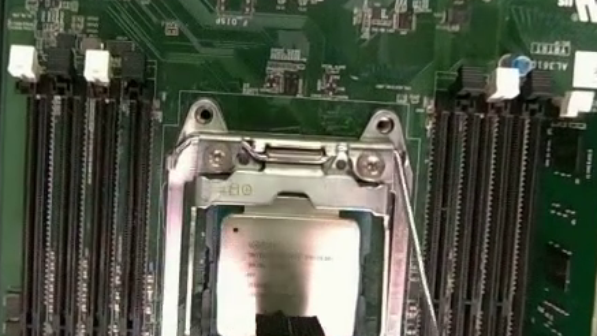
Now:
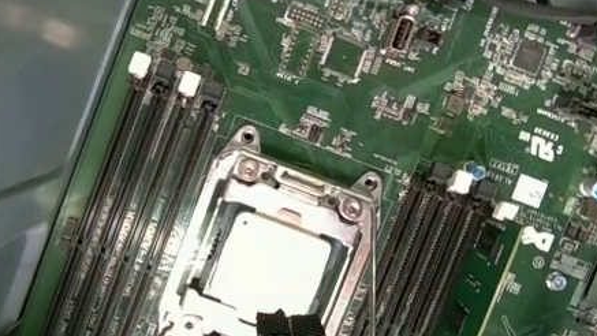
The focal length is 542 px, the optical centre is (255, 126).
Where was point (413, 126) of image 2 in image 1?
[415, 33]
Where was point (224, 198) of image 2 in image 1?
[198, 205]
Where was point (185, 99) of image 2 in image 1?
[100, 89]
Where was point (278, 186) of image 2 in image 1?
[263, 167]
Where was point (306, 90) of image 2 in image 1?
[262, 30]
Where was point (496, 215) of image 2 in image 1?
[566, 112]
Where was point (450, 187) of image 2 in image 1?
[492, 96]
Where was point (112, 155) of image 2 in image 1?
[34, 194]
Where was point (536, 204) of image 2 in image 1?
out of view
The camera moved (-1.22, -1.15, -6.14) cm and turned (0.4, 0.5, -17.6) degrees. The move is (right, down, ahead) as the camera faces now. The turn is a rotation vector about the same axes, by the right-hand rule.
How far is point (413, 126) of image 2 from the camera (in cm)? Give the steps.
Same point in image 1: (415, 33)
Lens distortion: small
Without the rotation = (415, 33) rotated by (-0.4, -0.5, 17.6) degrees = (430, 89)
Disparity in y = 89 − 126 = -37 px
Pixels from centre = 89 − 126 = -37 px
Depth = (focal length × move down − pixels from centre × move ahead) ÷ disparity = (542 × (-1.15) − (-37) × (-6.14)) ÷ (-37) = (-623.3 − 227.18) ÷ (-37) = -850.48 ÷ (-37) = 23.0 cm
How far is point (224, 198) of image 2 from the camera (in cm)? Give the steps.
Same point in image 1: (198, 205)
Lens distortion: small
Without the rotation = (198, 205) rotated by (-0.4, -0.5, 17.6) degrees = (171, 187)
Disparity in x = 171 − 224 = -53 px
Pixels from centre = 171 − 255 = -84 px
Depth = (focal length × move right − pixels from centre × move ahead) ÷ disparity = (542 × (-1.22) − (-84) × (-6.14)) ÷ (-53) = (-661.24 − 515.76) ÷ (-53) = -1177 ÷ (-53) = 22.2 cm
